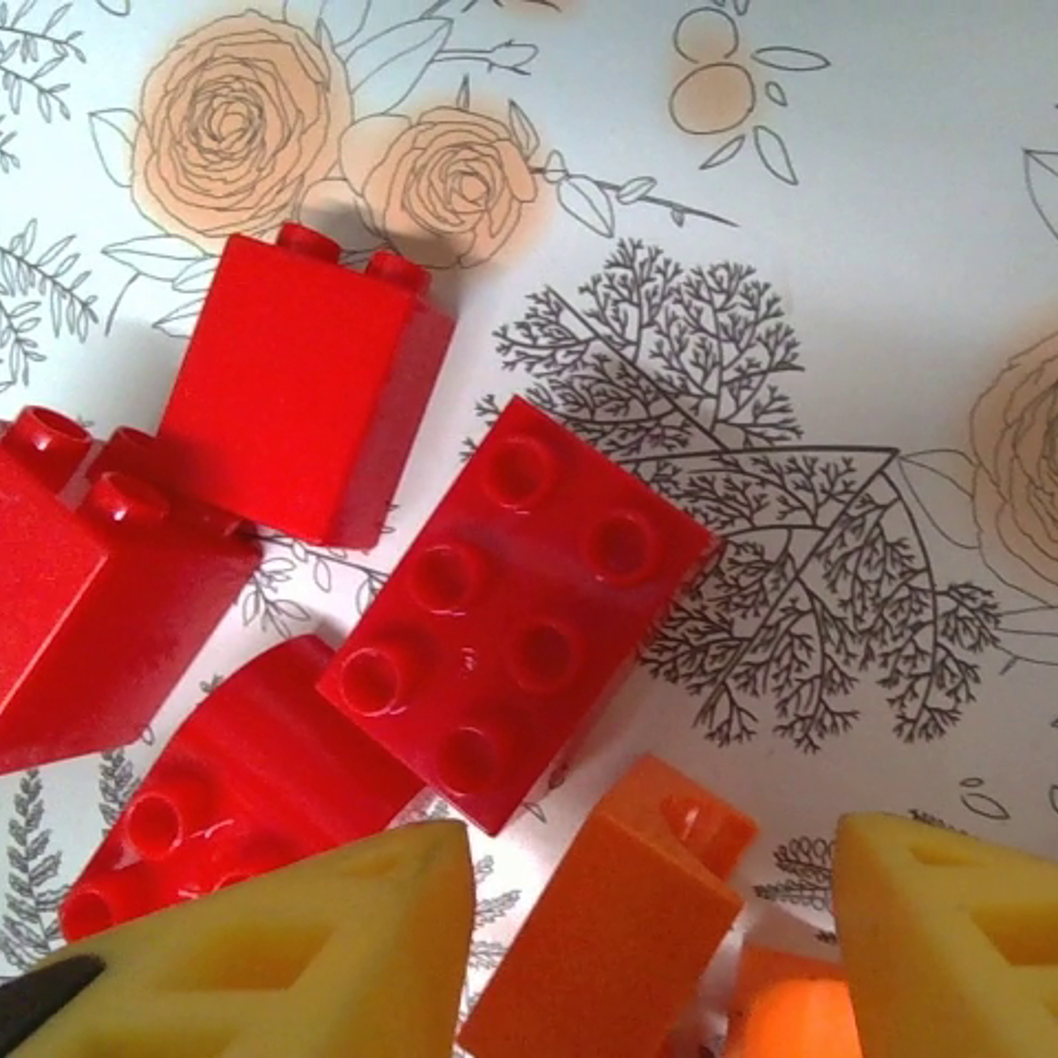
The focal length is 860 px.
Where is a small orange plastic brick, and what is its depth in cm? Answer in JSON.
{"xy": [596, 929], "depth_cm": 9.6}
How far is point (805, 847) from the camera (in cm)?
11.9
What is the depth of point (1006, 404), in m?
0.12
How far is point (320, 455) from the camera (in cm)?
11.9
